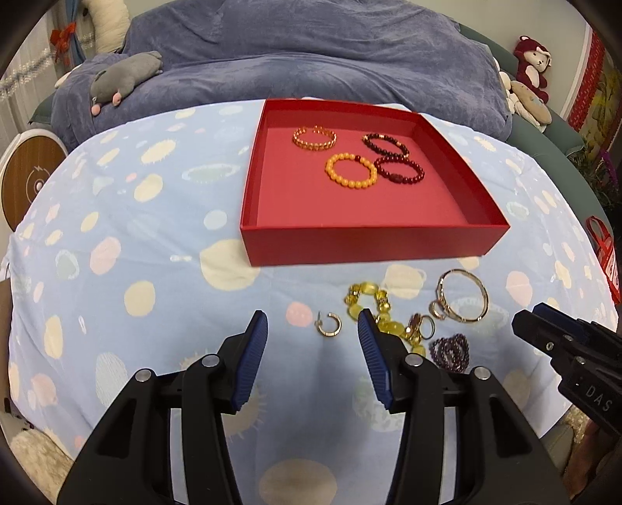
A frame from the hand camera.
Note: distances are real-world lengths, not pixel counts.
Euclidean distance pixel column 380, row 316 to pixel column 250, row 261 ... 10.7 cm.
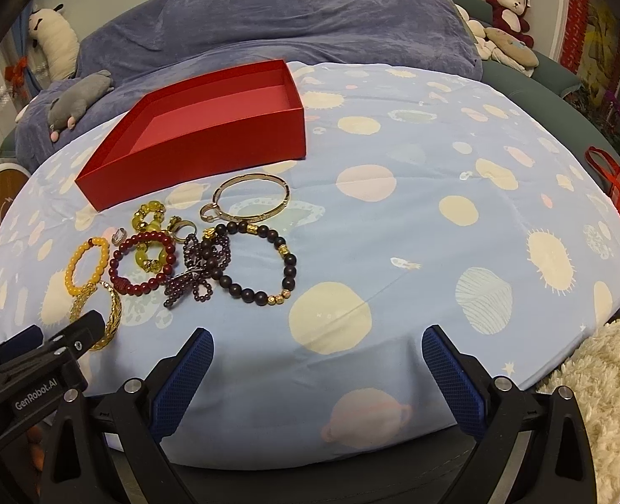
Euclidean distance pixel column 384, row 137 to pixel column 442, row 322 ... 19.5 cm.
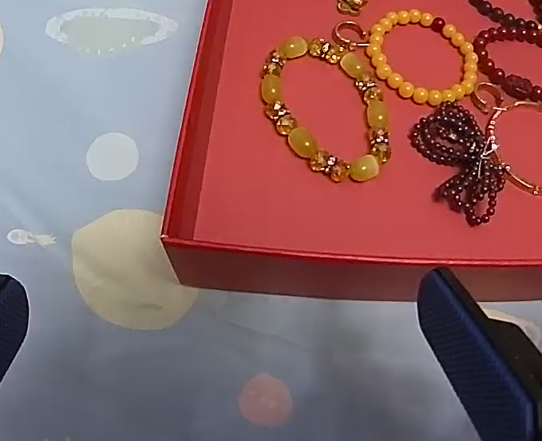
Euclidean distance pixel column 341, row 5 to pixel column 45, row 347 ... 22.1 cm.
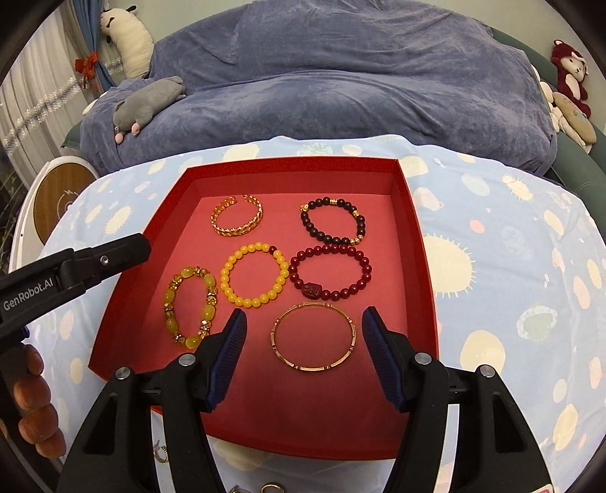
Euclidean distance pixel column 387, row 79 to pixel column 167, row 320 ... 99.9 cm.
